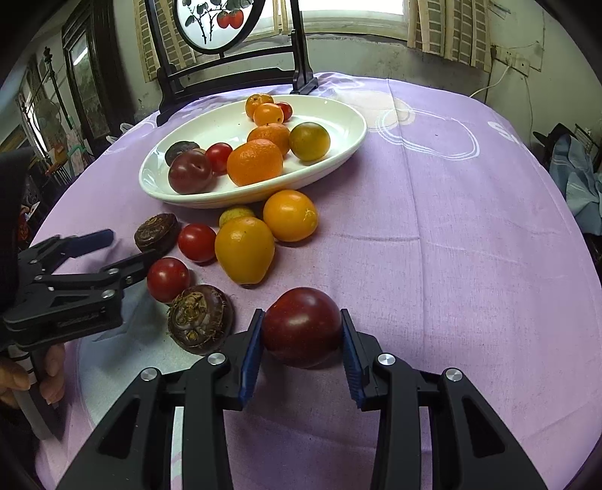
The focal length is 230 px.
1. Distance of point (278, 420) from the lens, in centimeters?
It's roughly 9.7 cm from the lens.
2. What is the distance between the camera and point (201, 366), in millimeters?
I'd estimate 70 mm.
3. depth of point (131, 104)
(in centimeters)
100.5 cm from the camera.
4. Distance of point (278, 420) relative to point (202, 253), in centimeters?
That's roughly 11.4 cm.
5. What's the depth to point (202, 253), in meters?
About 0.148 m from the camera.
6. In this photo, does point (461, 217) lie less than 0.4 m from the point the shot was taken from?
yes
